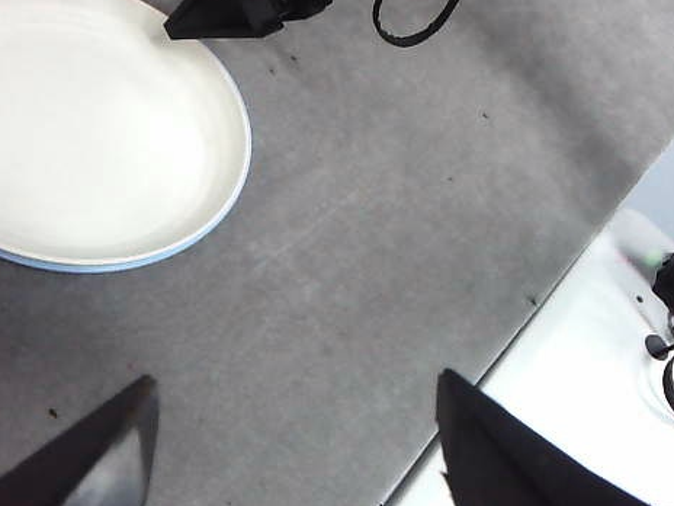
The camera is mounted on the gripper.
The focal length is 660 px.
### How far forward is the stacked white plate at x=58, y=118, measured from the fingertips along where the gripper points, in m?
0.294

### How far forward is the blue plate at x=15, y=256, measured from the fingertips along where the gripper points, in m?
0.217

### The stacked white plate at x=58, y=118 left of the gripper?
yes

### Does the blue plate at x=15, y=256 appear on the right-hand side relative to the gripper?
no

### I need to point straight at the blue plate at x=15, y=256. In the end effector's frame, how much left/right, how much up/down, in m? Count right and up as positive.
-0.151, -0.062

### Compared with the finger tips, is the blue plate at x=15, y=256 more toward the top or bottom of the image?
top

